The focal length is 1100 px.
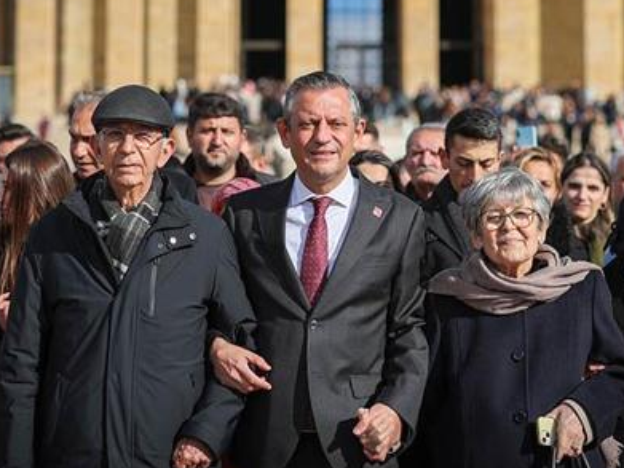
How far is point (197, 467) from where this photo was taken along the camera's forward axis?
13.8ft

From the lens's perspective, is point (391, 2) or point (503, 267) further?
point (391, 2)

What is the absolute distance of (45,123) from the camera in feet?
90.6

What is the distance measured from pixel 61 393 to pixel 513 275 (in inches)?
73.7

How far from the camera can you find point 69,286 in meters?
4.35

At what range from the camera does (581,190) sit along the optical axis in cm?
702

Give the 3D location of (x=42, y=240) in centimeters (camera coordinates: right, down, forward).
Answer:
(-109, 3, 445)

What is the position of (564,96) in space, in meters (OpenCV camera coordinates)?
(6.84, -3.72, 29.51)

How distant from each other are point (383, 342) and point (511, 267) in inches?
24.1

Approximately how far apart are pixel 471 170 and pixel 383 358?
165 centimetres

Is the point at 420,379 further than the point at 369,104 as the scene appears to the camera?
No

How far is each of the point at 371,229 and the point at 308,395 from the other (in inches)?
28.2

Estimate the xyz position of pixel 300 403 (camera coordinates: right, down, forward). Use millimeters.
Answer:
(-44, 666, 4320)

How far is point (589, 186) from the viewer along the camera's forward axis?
23.0ft

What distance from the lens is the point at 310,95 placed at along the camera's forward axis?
4449 millimetres

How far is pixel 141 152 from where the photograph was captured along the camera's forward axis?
4.48 metres

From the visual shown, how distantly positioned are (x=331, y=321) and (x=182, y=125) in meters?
19.1

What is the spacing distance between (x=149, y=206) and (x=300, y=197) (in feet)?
2.05

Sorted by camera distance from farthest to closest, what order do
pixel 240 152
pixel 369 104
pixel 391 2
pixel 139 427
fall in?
pixel 391 2
pixel 369 104
pixel 240 152
pixel 139 427

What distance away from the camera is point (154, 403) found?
167 inches

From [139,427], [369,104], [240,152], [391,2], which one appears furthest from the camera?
[391,2]

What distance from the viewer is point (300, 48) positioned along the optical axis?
3306cm

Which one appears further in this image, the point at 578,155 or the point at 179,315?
the point at 578,155
